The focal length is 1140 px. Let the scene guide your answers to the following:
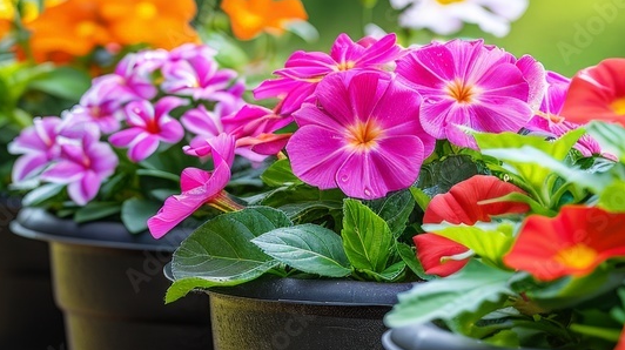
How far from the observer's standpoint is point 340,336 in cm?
54

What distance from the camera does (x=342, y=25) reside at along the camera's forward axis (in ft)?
9.17

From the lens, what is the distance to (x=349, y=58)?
606 mm

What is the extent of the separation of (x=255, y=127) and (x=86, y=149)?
20cm

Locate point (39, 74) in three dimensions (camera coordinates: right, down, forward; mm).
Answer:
(-245, -90, 1019)

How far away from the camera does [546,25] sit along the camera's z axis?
7.57 ft

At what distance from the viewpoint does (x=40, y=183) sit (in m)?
0.86

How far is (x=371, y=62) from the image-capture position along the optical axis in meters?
0.60

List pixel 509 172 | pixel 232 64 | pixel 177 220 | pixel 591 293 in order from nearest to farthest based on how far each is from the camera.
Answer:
pixel 591 293 → pixel 509 172 → pixel 177 220 → pixel 232 64

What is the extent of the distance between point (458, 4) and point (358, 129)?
0.32 metres

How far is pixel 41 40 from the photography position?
3.29ft

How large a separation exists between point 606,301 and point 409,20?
1.49ft

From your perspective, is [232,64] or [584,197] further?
[232,64]

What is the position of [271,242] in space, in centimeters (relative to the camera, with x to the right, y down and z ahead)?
(-2, 3, 54)

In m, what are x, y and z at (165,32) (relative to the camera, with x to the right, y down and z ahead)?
(-0.13, -0.12, 0.98)

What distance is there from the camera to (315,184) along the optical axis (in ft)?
1.87

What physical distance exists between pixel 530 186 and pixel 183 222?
0.90ft

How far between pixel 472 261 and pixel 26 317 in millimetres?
651

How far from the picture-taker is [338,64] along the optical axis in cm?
61

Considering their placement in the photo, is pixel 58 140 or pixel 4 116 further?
pixel 4 116

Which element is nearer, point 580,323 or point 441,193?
point 580,323

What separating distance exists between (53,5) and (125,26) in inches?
3.5

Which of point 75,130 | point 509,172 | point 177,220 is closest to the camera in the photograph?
point 509,172
